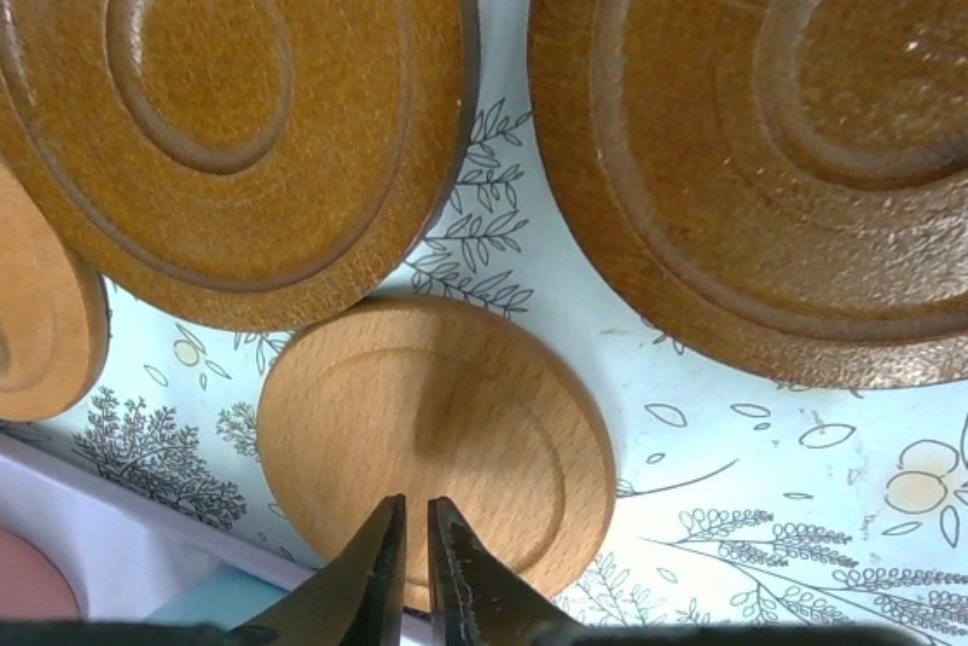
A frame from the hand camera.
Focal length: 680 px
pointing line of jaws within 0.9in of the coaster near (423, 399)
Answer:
Yes.
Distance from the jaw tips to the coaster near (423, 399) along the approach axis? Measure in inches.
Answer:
0.8
